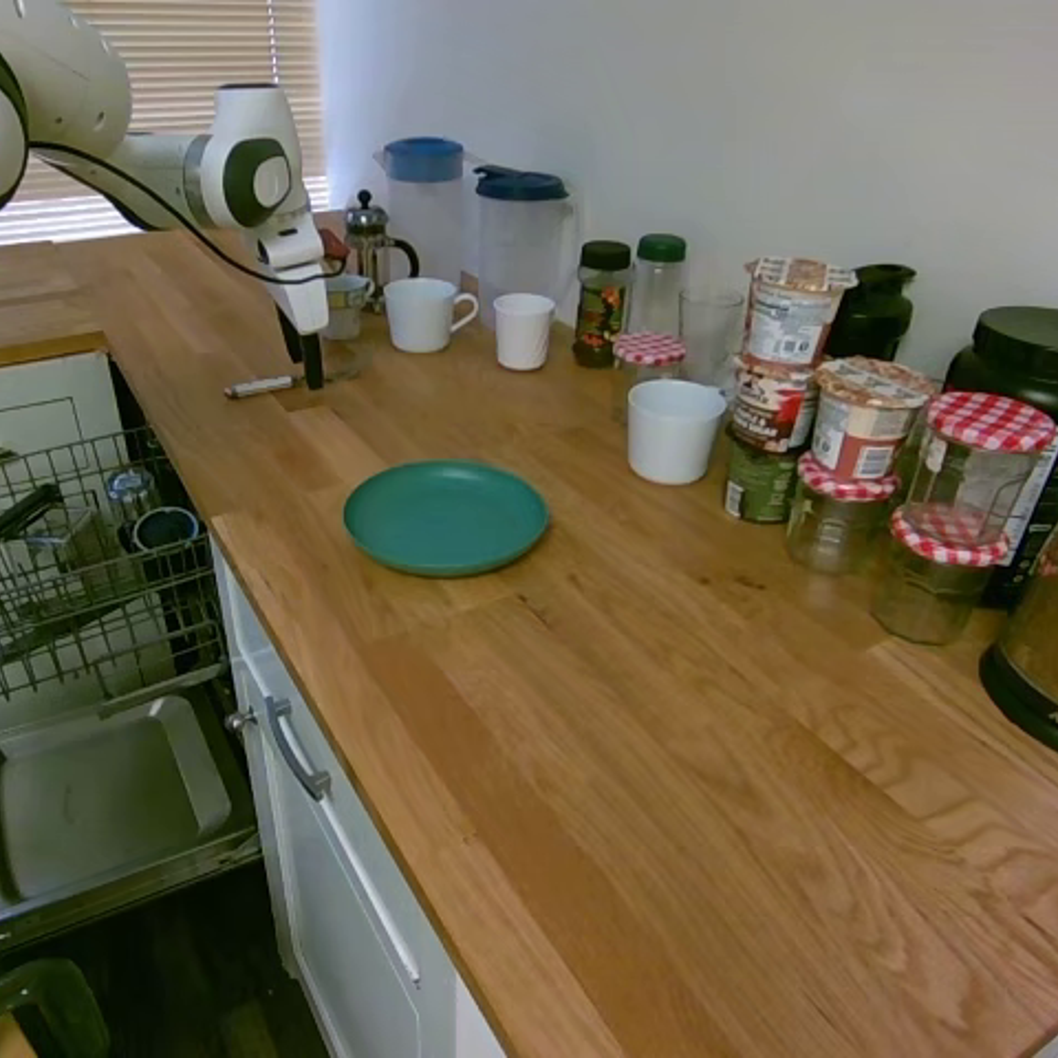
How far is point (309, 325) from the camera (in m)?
0.984
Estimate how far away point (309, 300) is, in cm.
97.1
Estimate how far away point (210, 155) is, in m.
0.848
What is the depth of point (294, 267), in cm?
96.1
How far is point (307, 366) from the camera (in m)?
1.064
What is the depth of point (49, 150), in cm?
67.2
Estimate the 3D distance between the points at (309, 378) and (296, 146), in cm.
26.8
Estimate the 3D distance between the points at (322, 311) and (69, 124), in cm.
37.0
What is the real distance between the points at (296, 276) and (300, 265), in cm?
1.6
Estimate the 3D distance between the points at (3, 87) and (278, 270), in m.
0.443
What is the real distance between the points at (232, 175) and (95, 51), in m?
0.212
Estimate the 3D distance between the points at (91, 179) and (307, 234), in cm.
23.1
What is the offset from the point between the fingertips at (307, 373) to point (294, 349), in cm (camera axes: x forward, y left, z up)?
1.7, 2.0, 3.6
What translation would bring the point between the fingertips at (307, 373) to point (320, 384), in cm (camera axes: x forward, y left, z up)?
-3.7, -2.3, -2.1
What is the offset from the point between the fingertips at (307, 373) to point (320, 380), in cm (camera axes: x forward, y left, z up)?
-4.2, -2.4, -1.6
